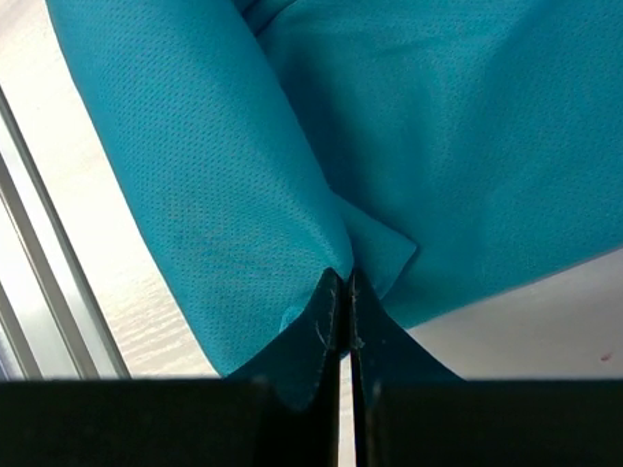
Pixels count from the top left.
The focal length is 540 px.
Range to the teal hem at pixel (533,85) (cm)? Roughly 13.3 cm from the viewpoint.
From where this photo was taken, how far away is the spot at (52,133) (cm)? Roughly 21.2 cm.
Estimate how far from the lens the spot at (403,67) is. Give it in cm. Close to 14.8 cm.
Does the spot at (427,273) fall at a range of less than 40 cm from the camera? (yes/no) Yes
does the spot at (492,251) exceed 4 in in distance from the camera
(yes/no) Yes
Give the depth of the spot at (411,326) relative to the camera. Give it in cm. I'd estimate 16.2 cm.
